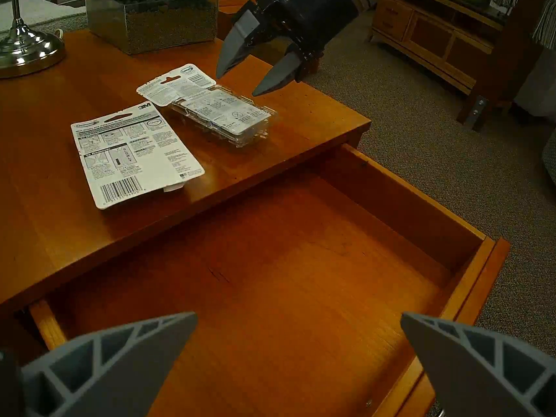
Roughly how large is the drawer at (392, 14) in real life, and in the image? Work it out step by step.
Actual size ≈ 32.0 cm
Endpoints: (385, 34), (397, 2)
Apparent size = √((397 − 385)² + (34 − 2)²) = 34 px
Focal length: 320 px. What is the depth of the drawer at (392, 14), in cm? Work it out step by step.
Depth = focal length × actual size / apparent size = 320 × 32.0 / 34 = 301.2 cm
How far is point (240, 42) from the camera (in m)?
0.32
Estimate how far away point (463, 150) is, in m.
1.87
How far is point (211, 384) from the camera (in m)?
0.29
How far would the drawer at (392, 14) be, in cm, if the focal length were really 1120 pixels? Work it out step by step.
Depth = focal length × actual size / apparent size = 1120 × 32.0 / 34 = 1054.1 cm
